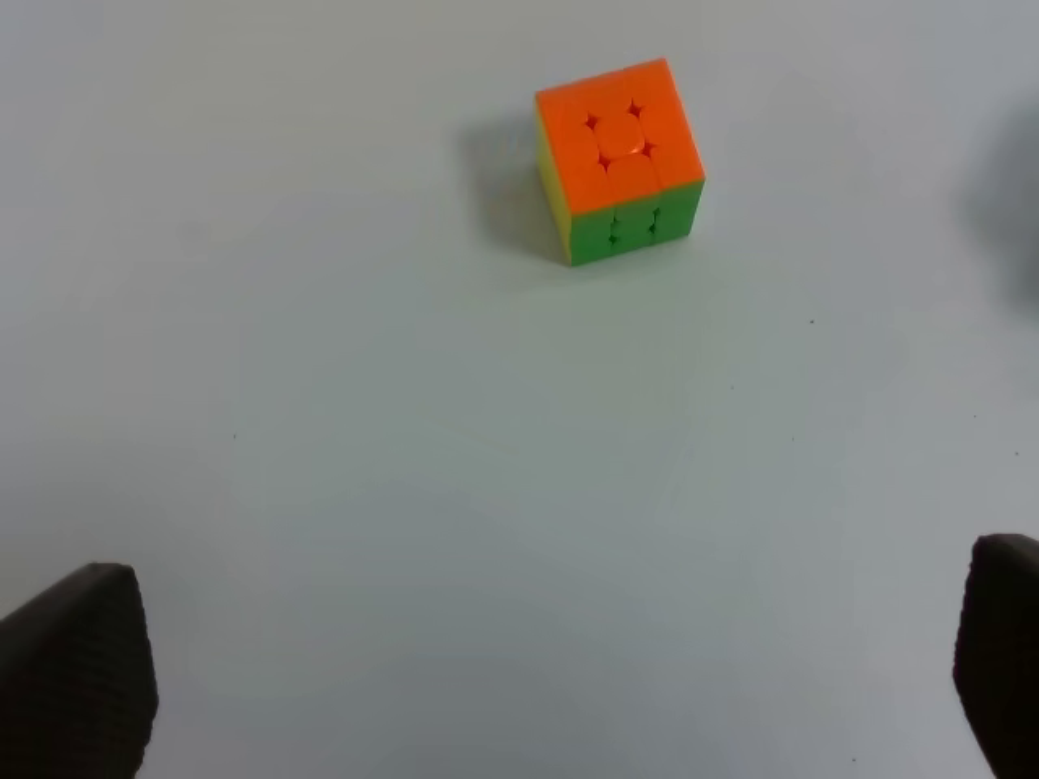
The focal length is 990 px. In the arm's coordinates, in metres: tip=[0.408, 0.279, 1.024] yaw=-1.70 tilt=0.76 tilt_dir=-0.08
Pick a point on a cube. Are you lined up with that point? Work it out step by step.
Cube: at (619, 158)
Spot straight below the gripper: (575, 707)
Gap right in the image ≈ 0.027 m
Gap up in the image ≈ 0.196 m
Image right, in the arm's axes = (cos(yaw), sin(yaw)) = (cos(-1.70), sin(-1.70)) = (-0.129, -0.992)
Image up, in the arm's axes = (-sin(yaw), cos(yaw)) = (0.992, -0.129)
Move = gap right · image right + gap up · image up = 0.027 · (-0.129, -0.992) + 0.196 · (0.992, -0.129) = (0.191, -0.052) m
New position = tip + move = (0.408, 0.279) + (0.191, -0.052) = (0.599, 0.227) m
Length of the move = √(0.191² + (-0.052)²) = 0.198 m
Lined up (within 0.02 m)? 0.198 ≥ 0.02, so no
